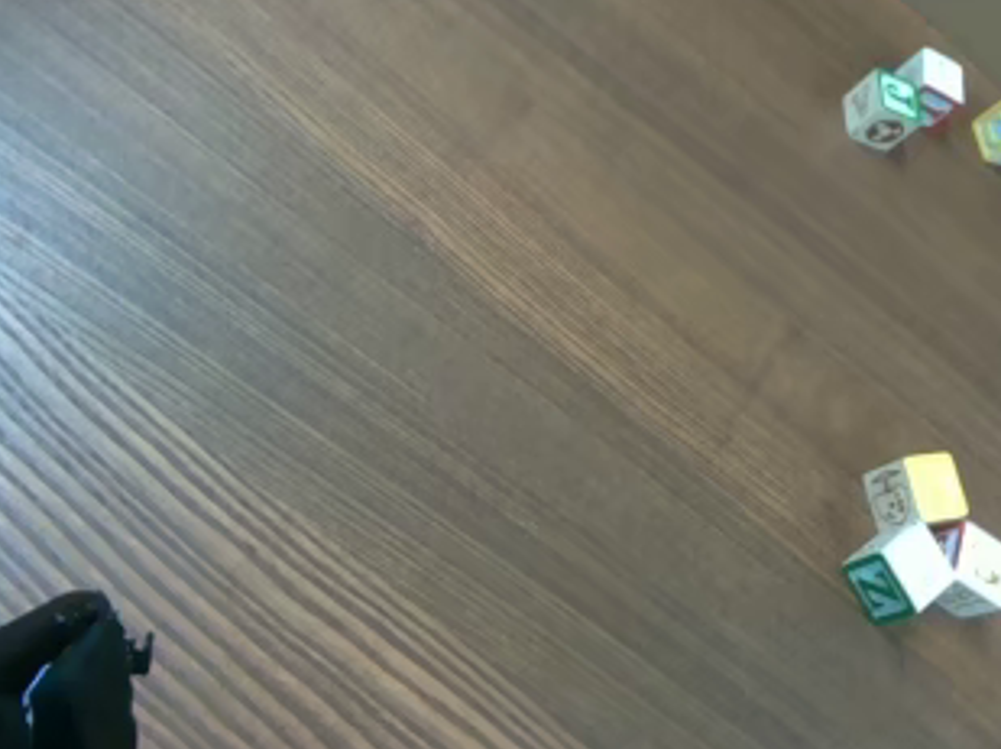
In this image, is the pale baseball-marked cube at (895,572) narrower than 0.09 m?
yes

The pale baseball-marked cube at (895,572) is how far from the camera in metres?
0.440 m

